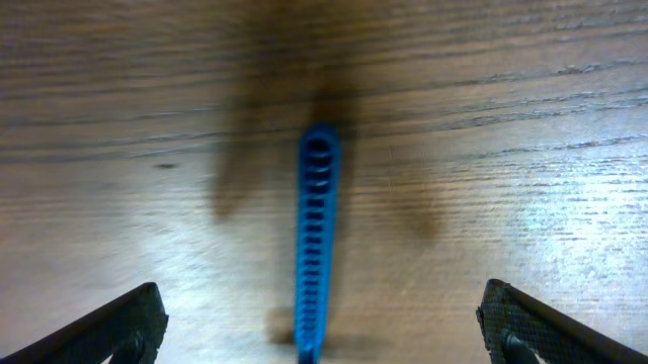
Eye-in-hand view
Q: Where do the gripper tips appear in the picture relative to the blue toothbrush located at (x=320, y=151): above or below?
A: below
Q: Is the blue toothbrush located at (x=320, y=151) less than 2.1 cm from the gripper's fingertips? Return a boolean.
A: false
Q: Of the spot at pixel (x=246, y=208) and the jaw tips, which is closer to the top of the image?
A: the spot at pixel (x=246, y=208)
